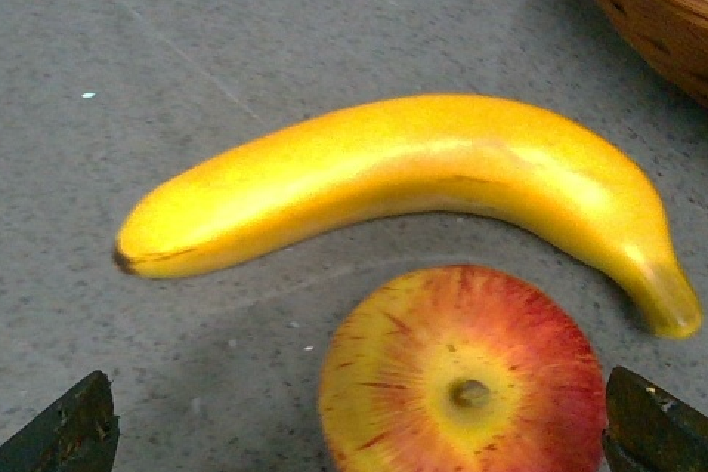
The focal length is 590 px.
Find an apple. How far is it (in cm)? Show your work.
Position in the image: (463, 404)
Opposite edges: (339, 469), (589, 344)
Size in the image = sqrt((589 - 339)^2 + (469 - 344)^2) = 280 px
Real size: about 6.6 cm
Depth = focal length * real size / size in the image = 590 * 6.6 / 280 = 13.9 cm
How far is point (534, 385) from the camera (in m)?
0.13
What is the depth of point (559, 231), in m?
0.20
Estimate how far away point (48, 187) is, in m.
0.25
